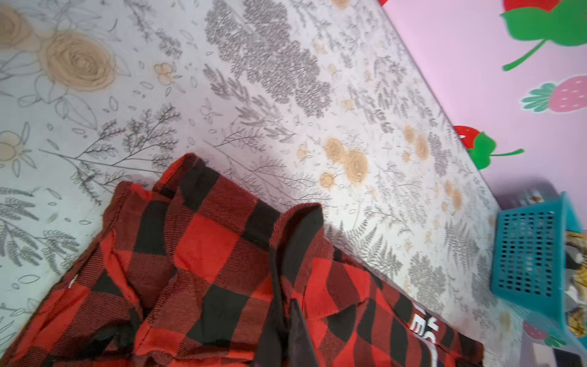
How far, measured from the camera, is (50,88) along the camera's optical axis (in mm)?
132

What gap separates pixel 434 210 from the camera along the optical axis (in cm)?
35.6

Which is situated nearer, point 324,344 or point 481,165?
point 324,344

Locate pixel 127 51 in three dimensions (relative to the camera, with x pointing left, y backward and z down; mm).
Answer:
(119, -153, -96)

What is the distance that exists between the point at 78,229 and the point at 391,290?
0.32 metres

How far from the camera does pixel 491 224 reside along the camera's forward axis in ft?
1.55

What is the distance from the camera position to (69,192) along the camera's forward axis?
0.437 feet

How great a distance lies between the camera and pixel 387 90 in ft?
1.02

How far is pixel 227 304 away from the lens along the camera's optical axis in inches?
6.36

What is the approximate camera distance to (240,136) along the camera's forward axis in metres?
0.19

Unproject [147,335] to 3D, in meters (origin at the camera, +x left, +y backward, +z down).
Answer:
(0.090, -0.132, 0.088)

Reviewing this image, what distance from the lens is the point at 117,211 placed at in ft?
0.44

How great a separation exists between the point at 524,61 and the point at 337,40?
0.30 m

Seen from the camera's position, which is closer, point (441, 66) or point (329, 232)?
point (329, 232)

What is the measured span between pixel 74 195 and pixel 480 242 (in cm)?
64.4

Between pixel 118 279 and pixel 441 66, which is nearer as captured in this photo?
pixel 118 279

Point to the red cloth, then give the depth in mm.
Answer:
(206, 270), 154 mm

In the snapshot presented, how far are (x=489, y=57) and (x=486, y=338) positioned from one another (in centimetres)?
50.3

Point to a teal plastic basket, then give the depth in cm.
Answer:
(527, 254), 41.8 cm
